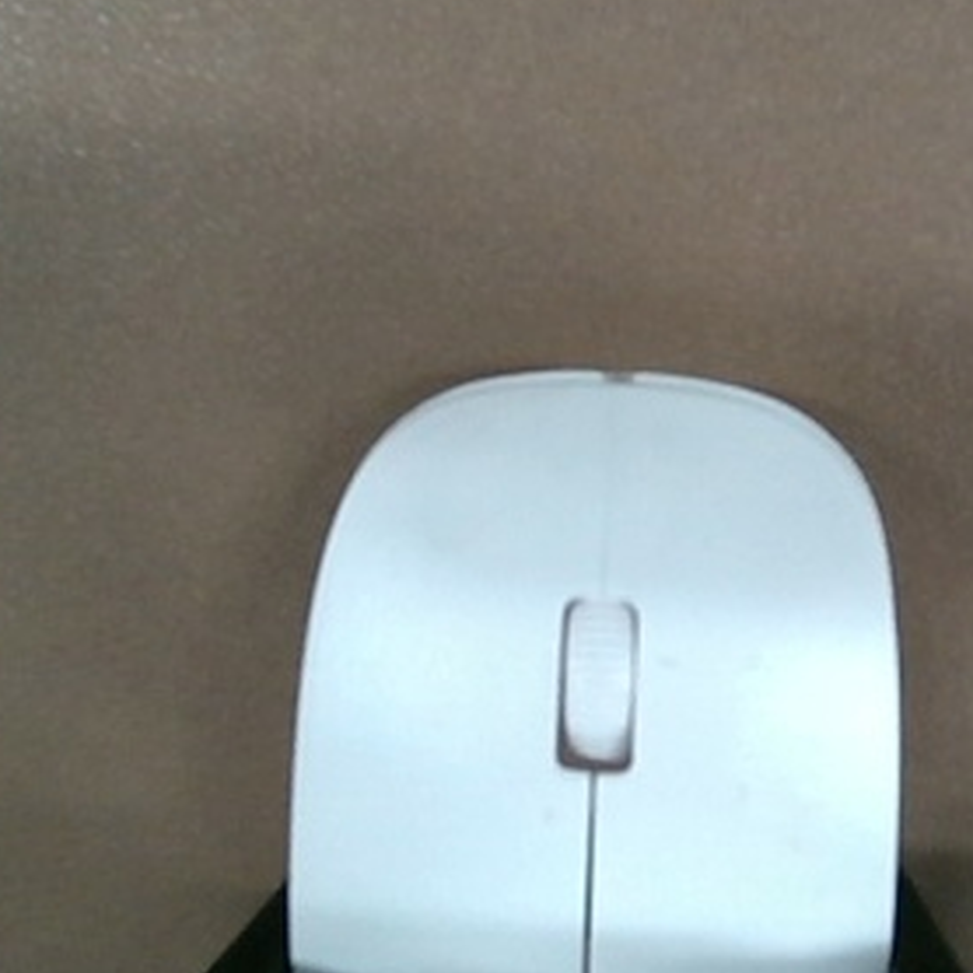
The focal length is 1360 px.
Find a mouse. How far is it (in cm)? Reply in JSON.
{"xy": [593, 855], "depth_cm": 11.8}
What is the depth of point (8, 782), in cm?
14.6
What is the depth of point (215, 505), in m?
0.141
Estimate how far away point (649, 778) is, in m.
0.118
